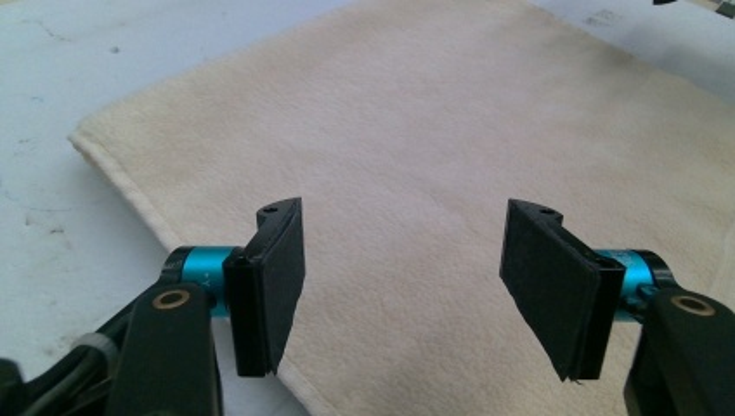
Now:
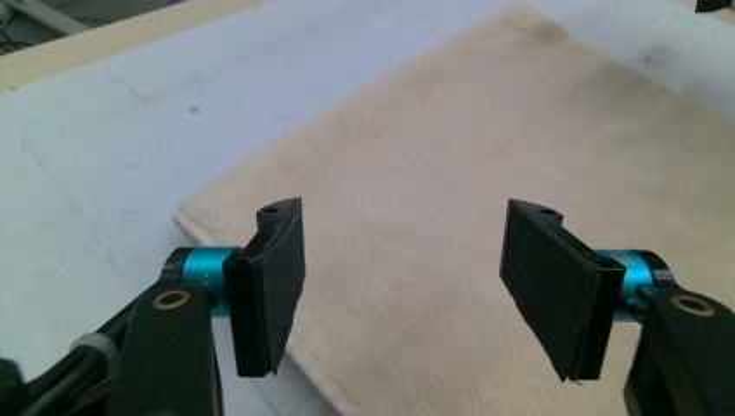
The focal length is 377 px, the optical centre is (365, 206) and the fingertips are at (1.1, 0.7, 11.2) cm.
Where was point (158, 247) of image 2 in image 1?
[57, 172]
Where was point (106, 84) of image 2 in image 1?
[20, 23]
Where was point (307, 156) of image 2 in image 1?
[224, 84]
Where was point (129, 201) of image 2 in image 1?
[29, 131]
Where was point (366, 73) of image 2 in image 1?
[299, 17]
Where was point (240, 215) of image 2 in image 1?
[142, 133]
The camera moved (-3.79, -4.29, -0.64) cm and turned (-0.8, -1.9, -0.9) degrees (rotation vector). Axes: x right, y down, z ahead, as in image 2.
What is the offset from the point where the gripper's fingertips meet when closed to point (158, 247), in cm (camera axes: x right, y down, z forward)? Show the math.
In image 1: (57, 172)
Lens distortion: small
Without the rotation = (57, 172) rotated by (0.8, 1.9, 0.9) degrees = (77, 163)
Disparity in y = 163 − 247 = -84 px
Pixels from centre = 163 − 206 = -43 px
Depth = (focal length × move down − pixels from centre × move ahead) ÷ disparity = (377 × (-4.29) − (-43) × (-0.64)) ÷ (-84) = (-1617.33 − 27.52) ÷ (-84) = -1644.85 ÷ (-84) = 19.6 cm
Right of the camera = (x − centre x) × depth ÷ focal length = (158 − 365) × 19.6 ÷ 377 = -10.8 cm
Down from the camera = (y − centre y) × depth ÷ focal length = (247 − 206) × 19.6 ÷ 377 = 2.1 cm
From the fingertips = (right, down, depth) − fingertips = (-10.8, 2.1, 19.6) − (1.1, 0.7, 11.2) = (-11.9, 1.4, 8.4) cm
Would the fingertips close on that exact spot? no
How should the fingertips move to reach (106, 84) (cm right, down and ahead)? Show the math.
In image 1: (20, 23)
Lens distortion: small
Without the rotation = (20, 23) rotated by (0.8, 1.9, 0.9) degrees = (43, 17)
Disparity in y = 17 − 84 = -67 px
Pixels from centre = 17 − 206 = -189 px
Depth = (focal length × move down − pixels from centre × move ahead) ÷ disparity = (377 × (-4.29) − (-189) × (-0.64)) ÷ (-67) = (-1617.33 − 120.96) ÷ (-67) = -1738.29 ÷ (-67) = 25.9 cm
Right of the camera ≈ -18.0 cm
Down from the camera ≈ -8.6 cm
From the fingertips = (right, down, depth) − fingertips = (-18.0, -8.6, 25.9) − (1.1, 0.7, 11.2) = (-19.1, -9.3, 14.7) cm
Would the fingertips close on that exact spot? no
